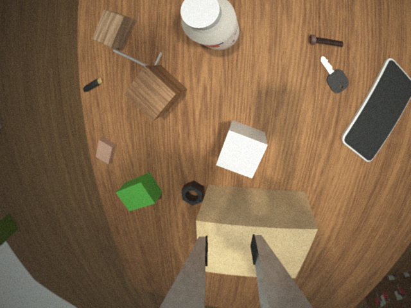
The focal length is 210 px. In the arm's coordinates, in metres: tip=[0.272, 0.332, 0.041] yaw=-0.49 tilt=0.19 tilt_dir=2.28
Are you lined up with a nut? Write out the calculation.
Nut: pixel (191, 197)
Where the gripper would land: (241, 148)
Gap right in the picture ≈ -0.074 m
Gap up in the picture ≈ -0.105 m
Picture right, in the arm's axes = (cos(yaw), sin(yaw)) = (cos(-0.49), sin(-0.49)) = (0.882, -0.471)
Picture up, in the arm's axes = (-sin(yaw), cos(yaw)) = (0.471, 0.882)
Move = gap right × picture right + gap up × picture up = -0.074 × (0.882, -0.471) + (-0.105) × (0.471, 0.882) = (-0.115, -0.058) m
Target = tip + move = (0.272, 0.332) + (-0.115, -0.058) = (0.157, 0.274) m
Distance to move = √((-0.115)² + (-0.058)²) = 0.129 m
Lined up (within 0.02 m)? 0.129 ≥ 0.02, so no
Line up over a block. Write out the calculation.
Block: pixel (242, 149)
Where the gripper would land: (241, 148)
Gap right in the picture ≈ 0.000 m
Gap up in the picture ≈ -0.001 m
Picture right, in the arm's axes = (cos(yaw), sin(yaw)) = (cos(-0.49), sin(-0.49)) = (0.882, -0.471)
Picture up, in the arm's axes = (-sin(yaw), cos(yaw)) = (0.471, 0.882)
Move = gap right × picture right + gap up × picture up = 0.000 × (0.882, -0.471) + (-0.001) × (0.471, 0.882) = (0.000, -0.001) m
Target = tip + move = (0.272, 0.332) + (0.000, -0.001) = (0.272, 0.331) m
Distance to move = √(0.000² + (-0.001)²) = 0.001 m
Lined up before the move (within 0.02 m)? 0.001 < 0.02, so yes
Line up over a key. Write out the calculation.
Key: pixel (335, 77)
Where the gripper would land: (241, 148)
Gap right in the picture ≈ 0.118 m
Gap up in the picture ≈ 0.087 m
Picture right, in the arm's axes = (cos(yaw), sin(yaw)) = (cos(-0.49), sin(-0.49)) = (0.882, -0.471)
Picture up, in the arm's axes = (-sin(yaw), cos(yaw)) = (0.471, 0.882)
Move = gap right × picture right + gap up × picture up = 0.118 × (0.882, -0.471) + 0.087 × (0.471, 0.882) = (0.145, 0.021) m
Target = tip + move = (0.272, 0.332) + (0.145, 0.021) = (0.417, 0.353) m
Distance to move = √(0.145² + 0.021²) = 0.147 m
Lined up before the move (within 0.02 m)? 0.147 ≥ 0.02, so no
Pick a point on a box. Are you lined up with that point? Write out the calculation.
Box: pixel (256, 216)
Where the gripper would land: (241, 148)
Gap right in the picture ≈ 0.025 m
Gap up in the picture ≈ -0.082 m
Picture right, in the arm's axes = (cos(yaw), sin(yaw)) = (cos(-0.49), sin(-0.49)) = (0.882, -0.471)
Picture up, in the arm's axes = (-sin(yaw), cos(yaw)) = (0.471, 0.882)
Move = gap right × picture right + gap up × picture up = 0.025 × (0.882, -0.471) + (-0.082) × (0.471, 0.882) = (-0.017, -0.084) m
Target = tip + move = (0.272, 0.332) + (-0.017, -0.084) = (0.255, 0.248) m
Distance to move = √((-0.017)² + (-0.084)²) = 0.086 m
Lined up (within 0.02 m)? 0.086 ≥ 0.02, so no
